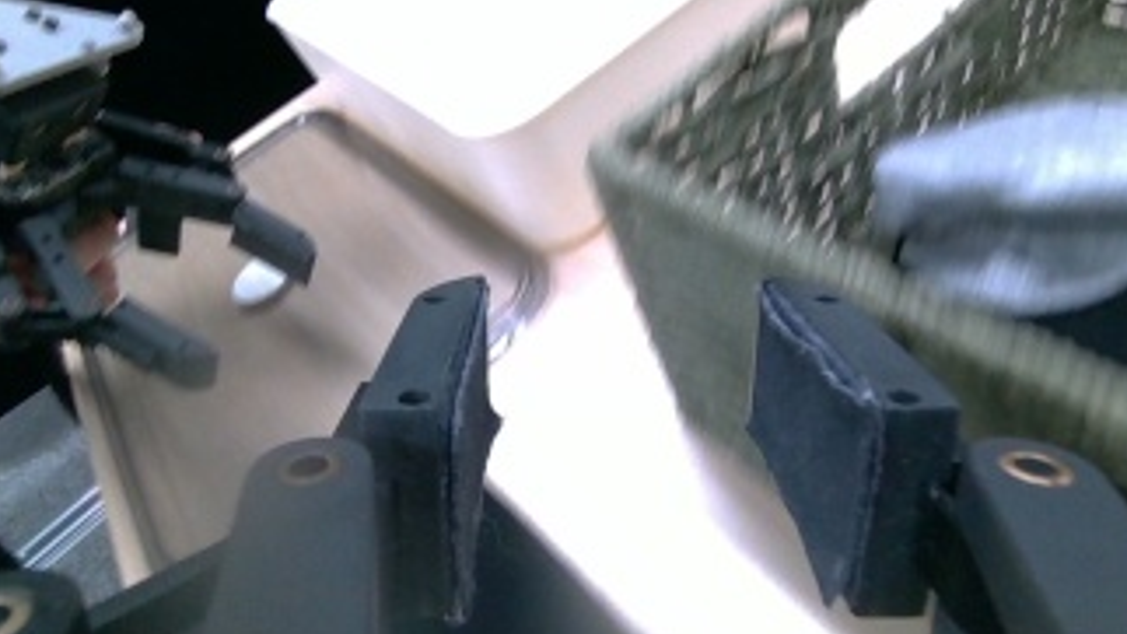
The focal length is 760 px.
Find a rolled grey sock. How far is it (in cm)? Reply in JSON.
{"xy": [1041, 201], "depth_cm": 21.4}
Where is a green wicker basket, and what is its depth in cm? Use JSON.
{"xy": [726, 222], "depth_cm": 15.9}
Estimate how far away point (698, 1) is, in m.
0.314
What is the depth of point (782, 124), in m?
0.225
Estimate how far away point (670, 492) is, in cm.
25.1
